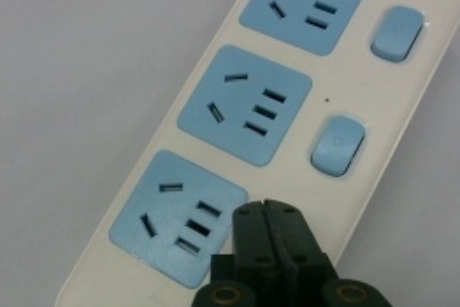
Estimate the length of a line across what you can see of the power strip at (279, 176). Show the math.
Real size ≈ 6.8 cm
Opposite edges: (171, 110), (355, 223)
Size in pixels = √((355 − 171)² + (223 − 110)²) = 216 px
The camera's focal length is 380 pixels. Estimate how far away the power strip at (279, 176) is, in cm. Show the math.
Depth = focal length × real size ÷ size in pixels = 380 × 6.8 ÷ 216 = 12.0 cm
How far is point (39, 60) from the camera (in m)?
0.18
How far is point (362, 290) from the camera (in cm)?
7.2
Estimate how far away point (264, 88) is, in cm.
12.2
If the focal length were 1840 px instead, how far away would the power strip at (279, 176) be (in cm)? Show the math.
Depth = focal length × real size ÷ size in pixels = 1840 × 6.8 ÷ 216 = 57.9 cm
